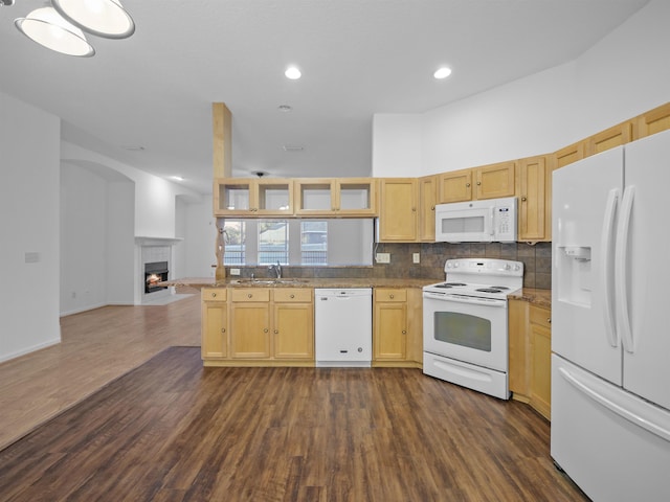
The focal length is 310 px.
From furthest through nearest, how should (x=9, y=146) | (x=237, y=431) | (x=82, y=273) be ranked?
(x=82, y=273) → (x=9, y=146) → (x=237, y=431)

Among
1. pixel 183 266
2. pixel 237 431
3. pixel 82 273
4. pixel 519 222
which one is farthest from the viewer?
pixel 183 266

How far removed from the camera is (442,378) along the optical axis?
9.73 feet

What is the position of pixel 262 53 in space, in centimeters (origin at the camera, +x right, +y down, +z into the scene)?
(-63, -170, 265)

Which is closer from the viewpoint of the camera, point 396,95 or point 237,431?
point 237,431

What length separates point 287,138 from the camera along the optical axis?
15.6 ft

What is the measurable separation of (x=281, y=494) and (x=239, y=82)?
342 centimetres

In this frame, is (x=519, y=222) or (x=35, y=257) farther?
(x=35, y=257)

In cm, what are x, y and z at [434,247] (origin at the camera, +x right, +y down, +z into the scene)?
(120, -4, 369)

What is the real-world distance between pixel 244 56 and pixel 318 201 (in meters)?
1.52

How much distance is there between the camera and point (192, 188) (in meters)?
8.77

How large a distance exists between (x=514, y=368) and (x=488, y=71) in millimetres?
2712

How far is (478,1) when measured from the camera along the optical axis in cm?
208

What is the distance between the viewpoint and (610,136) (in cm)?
209

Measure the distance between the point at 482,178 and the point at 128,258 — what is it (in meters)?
6.95

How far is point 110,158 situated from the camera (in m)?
5.88

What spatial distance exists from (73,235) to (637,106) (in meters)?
8.21

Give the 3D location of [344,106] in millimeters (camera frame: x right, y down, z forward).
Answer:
(118, -1720, 3643)

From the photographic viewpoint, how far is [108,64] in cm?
282

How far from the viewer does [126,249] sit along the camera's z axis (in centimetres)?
660

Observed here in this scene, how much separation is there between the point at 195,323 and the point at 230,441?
3.68 metres

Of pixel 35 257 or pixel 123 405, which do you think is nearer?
pixel 123 405

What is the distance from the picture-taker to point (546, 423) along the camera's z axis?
226 cm
